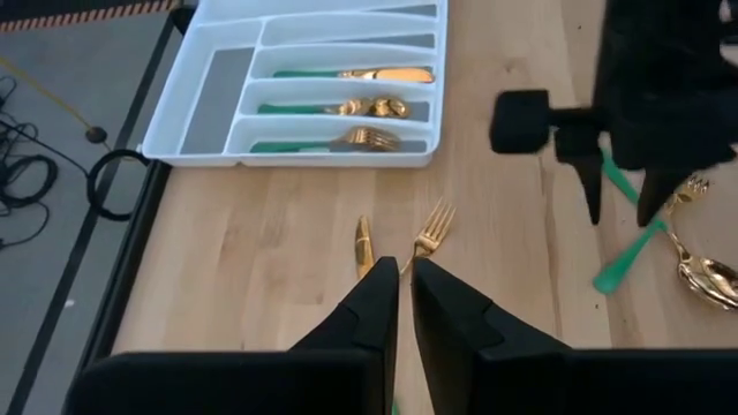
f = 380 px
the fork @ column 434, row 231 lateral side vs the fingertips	Right
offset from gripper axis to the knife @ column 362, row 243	Left 2 centimetres and down 12 centimetres
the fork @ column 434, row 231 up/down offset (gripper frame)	Down 11 centimetres
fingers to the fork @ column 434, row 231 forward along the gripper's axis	28 centimetres
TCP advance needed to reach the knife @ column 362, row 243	29 centimetres
